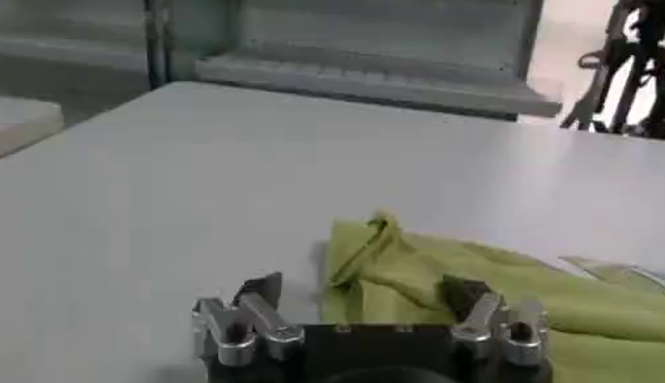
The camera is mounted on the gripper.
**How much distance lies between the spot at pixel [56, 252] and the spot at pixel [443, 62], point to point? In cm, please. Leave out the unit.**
131

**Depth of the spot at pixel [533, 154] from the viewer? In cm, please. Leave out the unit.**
47

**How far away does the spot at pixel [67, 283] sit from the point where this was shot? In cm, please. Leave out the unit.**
21

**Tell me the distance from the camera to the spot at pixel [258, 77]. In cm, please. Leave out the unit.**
107

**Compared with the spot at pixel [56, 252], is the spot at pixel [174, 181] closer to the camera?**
no

